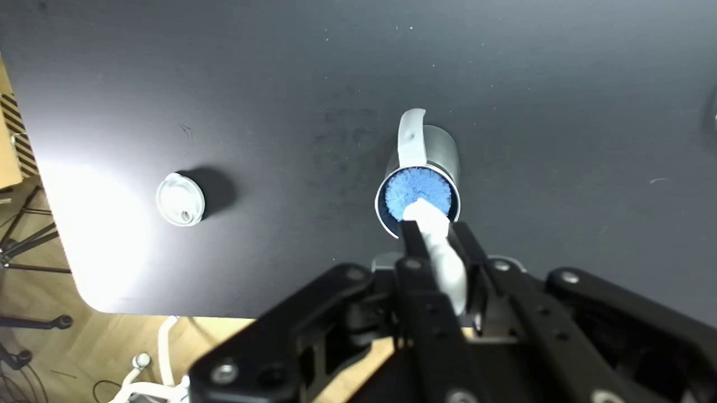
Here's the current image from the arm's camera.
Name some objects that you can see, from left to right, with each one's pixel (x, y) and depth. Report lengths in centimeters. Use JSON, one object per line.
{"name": "black office chair", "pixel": [9, 248], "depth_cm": 148.8}
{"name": "cardboard box", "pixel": [10, 174], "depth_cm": 152.6}

